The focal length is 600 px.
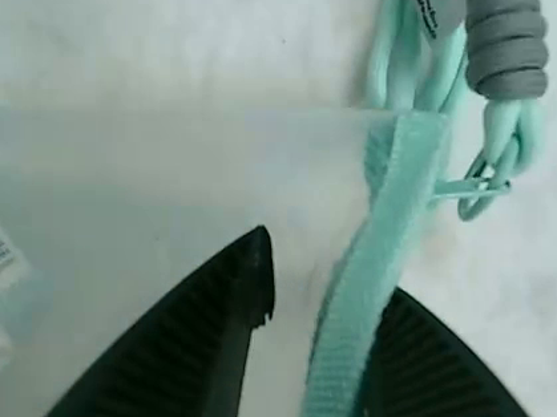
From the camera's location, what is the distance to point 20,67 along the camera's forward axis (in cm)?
19.5

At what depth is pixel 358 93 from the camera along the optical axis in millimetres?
177

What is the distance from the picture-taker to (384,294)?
0.110 metres

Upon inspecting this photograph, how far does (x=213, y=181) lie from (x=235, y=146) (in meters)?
0.019

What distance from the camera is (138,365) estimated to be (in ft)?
0.296

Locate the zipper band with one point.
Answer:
(382,226)

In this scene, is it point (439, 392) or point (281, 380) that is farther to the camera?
point (281, 380)

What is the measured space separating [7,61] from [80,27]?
0.085 feet

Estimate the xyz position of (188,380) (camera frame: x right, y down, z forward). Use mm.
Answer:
(-13, 25, 88)

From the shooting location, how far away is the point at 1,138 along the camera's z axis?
18.6cm

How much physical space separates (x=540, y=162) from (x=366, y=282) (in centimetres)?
8.7

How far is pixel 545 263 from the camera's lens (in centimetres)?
16.7

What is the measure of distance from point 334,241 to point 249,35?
2.70 inches

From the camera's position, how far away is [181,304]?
106mm

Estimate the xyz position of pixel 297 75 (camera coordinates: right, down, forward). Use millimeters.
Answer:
(6, -41, 180)

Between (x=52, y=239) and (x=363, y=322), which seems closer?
(x=363, y=322)

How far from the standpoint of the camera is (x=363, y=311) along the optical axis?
0.107 metres

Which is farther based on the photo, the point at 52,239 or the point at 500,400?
the point at 52,239
